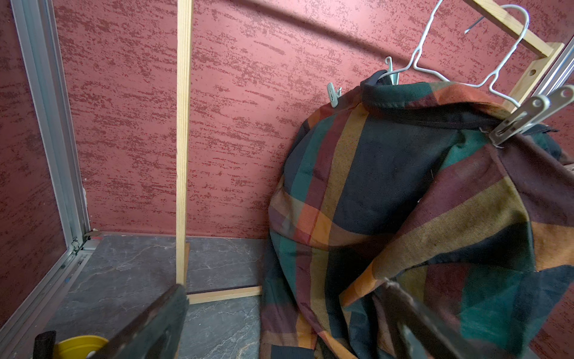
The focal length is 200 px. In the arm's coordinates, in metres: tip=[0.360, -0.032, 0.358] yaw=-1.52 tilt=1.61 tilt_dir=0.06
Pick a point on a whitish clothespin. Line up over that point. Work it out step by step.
Whitish clothespin: pixel (509, 127)
Going straight down, the gripper lands: below the image
Offset right in the image ≈ 0.160 m
Offset up in the image ≈ 0.097 m
Image right, in the arm's axes = (cos(yaw), sin(yaw)) = (cos(-1.52), sin(-1.52)) = (0.051, -0.999)
Image up, in the arm's axes = (-sin(yaw), cos(yaw)) = (0.999, 0.051)
Move = offset right × image right + offset up × image up = 0.160 × (0.051, -0.999) + 0.097 × (0.999, 0.051) = (0.105, -0.155) m
Target = tip + move = (0.360, -0.032) + (0.105, -0.155) = (0.465, -0.187) m
Distance to move = √(0.105² + (-0.155)²) = 0.187 m
Lined up already (within 0.02 m)? 0.187 ≥ 0.02, so no
